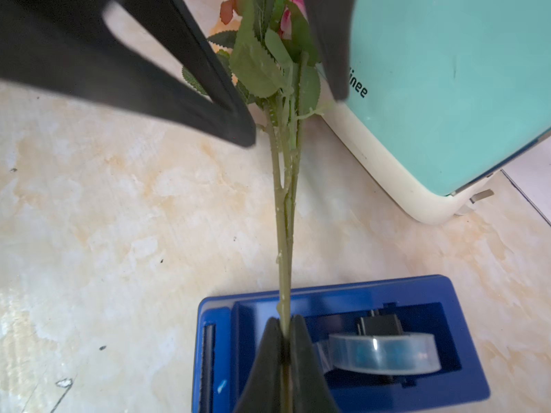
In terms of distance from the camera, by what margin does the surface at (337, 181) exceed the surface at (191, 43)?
15.0 centimetres.
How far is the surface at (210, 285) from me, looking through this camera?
17.6 centimetres.
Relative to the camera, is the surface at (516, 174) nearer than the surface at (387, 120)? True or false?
False.
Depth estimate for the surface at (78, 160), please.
19.2 centimetres.
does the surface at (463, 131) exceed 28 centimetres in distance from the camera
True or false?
False.
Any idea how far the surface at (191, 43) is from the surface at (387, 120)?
16.6 centimetres.
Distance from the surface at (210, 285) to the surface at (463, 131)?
20.6 centimetres.
